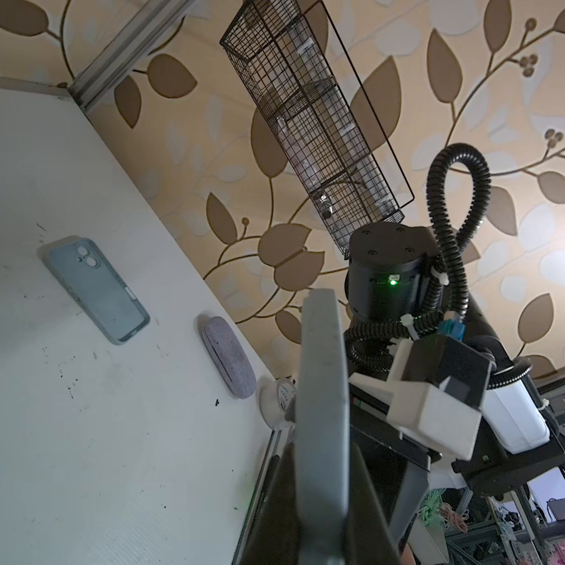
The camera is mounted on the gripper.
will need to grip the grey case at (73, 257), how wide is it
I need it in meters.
0.071 m
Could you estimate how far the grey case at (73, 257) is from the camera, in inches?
17.5 in
